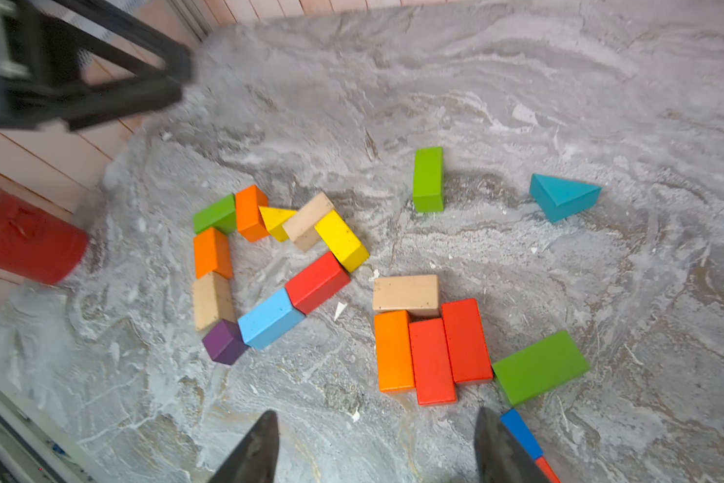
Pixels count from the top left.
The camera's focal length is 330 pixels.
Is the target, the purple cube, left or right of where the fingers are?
From what I can see, left.
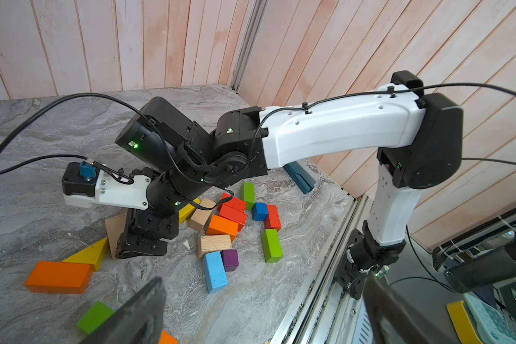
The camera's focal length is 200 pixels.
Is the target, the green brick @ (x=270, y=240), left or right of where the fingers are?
From what I can see, right.
